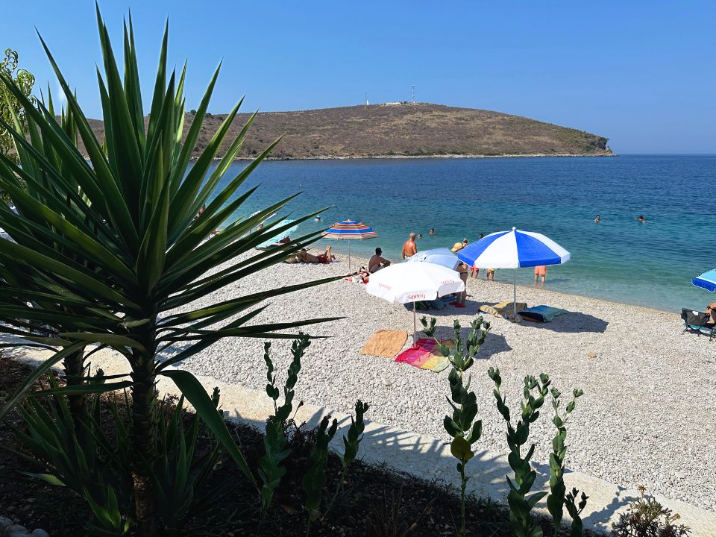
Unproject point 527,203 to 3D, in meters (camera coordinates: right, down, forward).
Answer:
(16.52, -6.28, 49.78)

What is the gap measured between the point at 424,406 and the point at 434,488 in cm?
341

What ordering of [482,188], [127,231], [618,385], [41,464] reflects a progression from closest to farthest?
[127,231], [41,464], [618,385], [482,188]

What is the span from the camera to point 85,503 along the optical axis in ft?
10.4

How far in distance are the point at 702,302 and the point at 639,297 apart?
1.83 m

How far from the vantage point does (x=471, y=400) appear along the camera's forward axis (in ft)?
8.03

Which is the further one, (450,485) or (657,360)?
(657,360)

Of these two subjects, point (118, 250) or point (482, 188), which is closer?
point (118, 250)

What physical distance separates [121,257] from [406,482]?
2861mm

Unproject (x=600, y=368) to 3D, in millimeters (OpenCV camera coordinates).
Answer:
(4558, 1870, 9601)

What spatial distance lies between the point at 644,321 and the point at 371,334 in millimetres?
7474

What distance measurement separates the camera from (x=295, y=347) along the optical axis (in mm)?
3618

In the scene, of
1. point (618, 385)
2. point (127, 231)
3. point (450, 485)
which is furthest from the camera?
point (618, 385)

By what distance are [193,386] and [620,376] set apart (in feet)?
29.6

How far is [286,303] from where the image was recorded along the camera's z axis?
41.9 feet

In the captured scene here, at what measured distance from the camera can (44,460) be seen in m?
3.62

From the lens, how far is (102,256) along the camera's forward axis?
205 cm

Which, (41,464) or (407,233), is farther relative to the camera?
(407,233)

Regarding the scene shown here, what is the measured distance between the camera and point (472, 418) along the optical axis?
97.1 inches

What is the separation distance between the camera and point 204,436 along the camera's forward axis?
4.49 metres

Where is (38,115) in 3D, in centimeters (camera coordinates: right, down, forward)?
(-139, -66, 222)

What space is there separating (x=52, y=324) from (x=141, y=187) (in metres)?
0.78

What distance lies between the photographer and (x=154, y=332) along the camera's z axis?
2.48 meters
